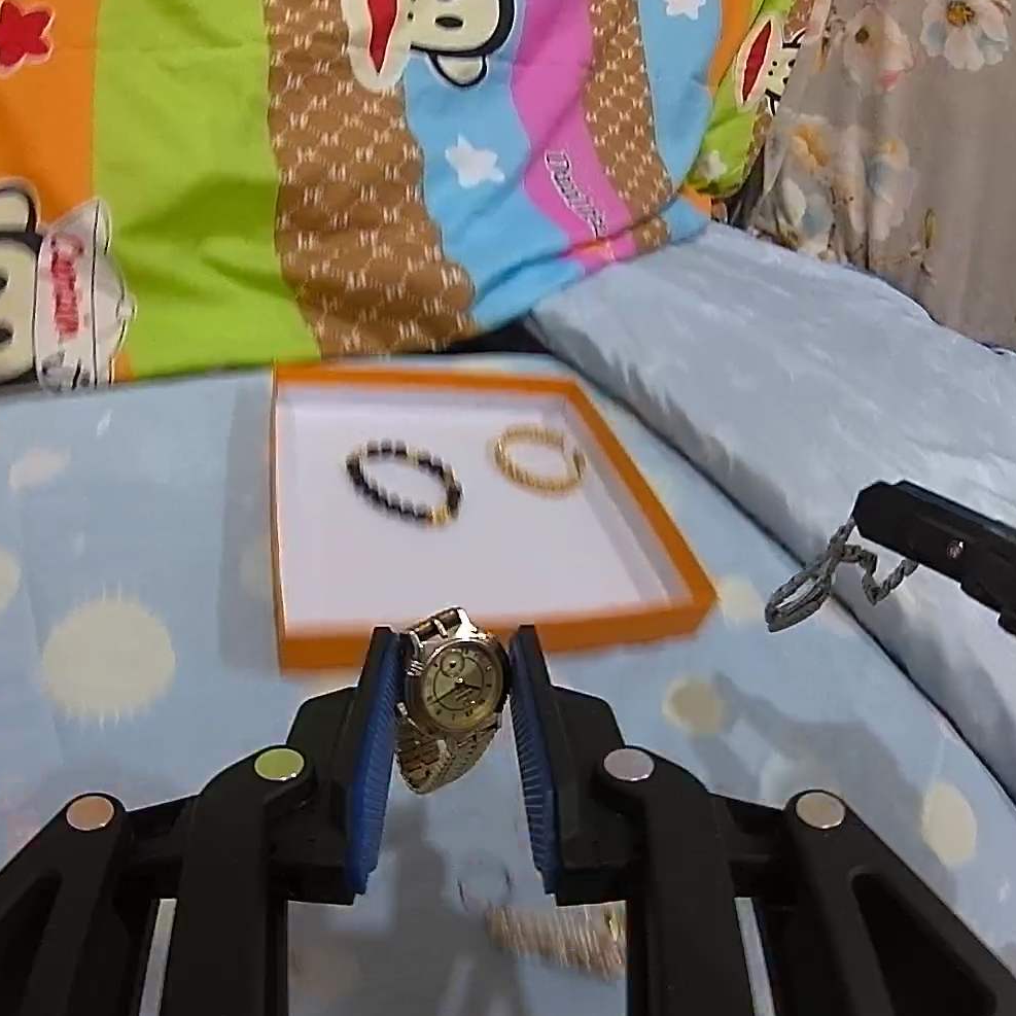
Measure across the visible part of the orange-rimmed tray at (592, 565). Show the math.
True size ≈ 21.2 cm
Edges: (272, 520), (655, 497)
Size in pixels = √((655 − 272)² + (520 − 497)²) = 384 px
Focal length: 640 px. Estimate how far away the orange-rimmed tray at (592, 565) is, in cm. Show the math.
Depth = focal length × true size ÷ size in pixels = 640 × 21.2 ÷ 384 = 35.3 cm
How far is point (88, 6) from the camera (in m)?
0.332
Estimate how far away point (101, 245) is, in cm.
39.3
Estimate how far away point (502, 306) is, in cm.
52.2
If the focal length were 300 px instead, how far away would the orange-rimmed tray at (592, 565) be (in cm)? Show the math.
Depth = focal length × true size ÷ size in pixels = 300 × 21.2 ÷ 384 = 16.6 cm
